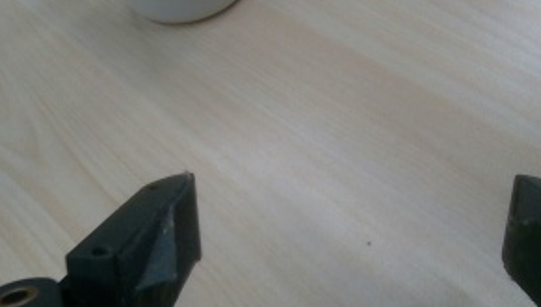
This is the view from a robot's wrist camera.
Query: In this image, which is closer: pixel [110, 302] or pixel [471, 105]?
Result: I'd say pixel [110, 302].
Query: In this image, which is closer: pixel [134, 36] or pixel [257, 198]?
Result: I'd say pixel [257, 198].
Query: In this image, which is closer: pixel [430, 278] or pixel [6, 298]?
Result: I'd say pixel [6, 298].
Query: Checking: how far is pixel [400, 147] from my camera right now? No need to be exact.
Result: About 0.15 meters from the camera.
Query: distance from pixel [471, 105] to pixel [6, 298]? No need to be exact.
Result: Roughly 0.16 meters in a straight line.
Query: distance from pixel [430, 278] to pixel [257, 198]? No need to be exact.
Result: The distance is about 0.07 meters.
